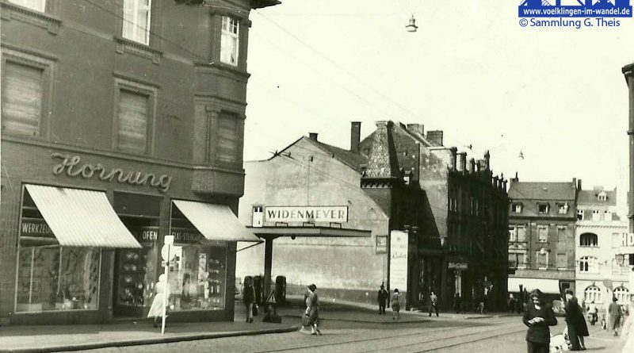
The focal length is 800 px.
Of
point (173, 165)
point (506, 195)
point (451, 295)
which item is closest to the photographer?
point (173, 165)

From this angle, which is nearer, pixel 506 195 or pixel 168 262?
pixel 168 262

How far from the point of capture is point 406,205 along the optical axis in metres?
53.7

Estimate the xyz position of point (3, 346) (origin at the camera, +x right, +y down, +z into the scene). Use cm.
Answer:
(-638, 345, 1622)

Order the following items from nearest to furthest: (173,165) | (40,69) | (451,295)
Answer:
(40,69)
(173,165)
(451,295)

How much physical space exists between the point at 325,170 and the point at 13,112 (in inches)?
1291

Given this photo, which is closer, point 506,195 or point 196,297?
point 196,297

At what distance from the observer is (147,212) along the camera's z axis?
985 inches

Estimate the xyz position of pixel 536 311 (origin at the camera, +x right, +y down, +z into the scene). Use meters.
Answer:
(3.62, 2.23, 13.18)

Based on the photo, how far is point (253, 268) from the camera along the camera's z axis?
54375 millimetres

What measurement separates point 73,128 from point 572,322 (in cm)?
1496

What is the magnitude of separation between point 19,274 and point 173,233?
6.10 metres

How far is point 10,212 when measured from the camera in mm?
20484

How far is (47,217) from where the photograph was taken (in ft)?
68.1

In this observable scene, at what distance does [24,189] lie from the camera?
21031 millimetres

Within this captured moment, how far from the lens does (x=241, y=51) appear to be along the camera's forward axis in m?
28.5

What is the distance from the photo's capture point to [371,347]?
20.5m

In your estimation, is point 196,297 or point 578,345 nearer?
point 578,345

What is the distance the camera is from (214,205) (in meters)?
27.7

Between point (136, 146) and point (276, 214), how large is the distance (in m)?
14.1

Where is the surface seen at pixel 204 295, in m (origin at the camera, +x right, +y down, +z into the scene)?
(-3.85, 4.08, 27.39)

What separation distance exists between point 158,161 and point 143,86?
2.41 metres

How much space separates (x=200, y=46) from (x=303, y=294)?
2790 centimetres
